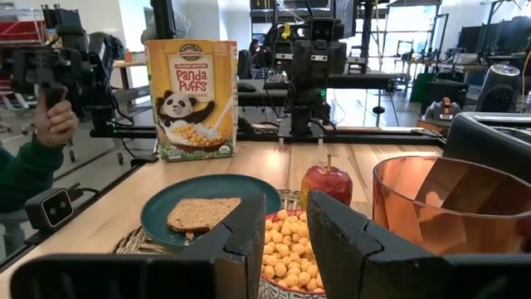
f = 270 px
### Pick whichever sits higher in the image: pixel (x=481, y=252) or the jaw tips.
The jaw tips are higher in the image.

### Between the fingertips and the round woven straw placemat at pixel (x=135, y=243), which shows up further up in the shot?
The fingertips are further up in the shot.

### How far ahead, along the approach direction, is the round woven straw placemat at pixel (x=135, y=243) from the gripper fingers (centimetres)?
Around 19.2 cm to go.

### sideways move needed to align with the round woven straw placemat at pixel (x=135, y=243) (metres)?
From here, 0.181 m to the left.

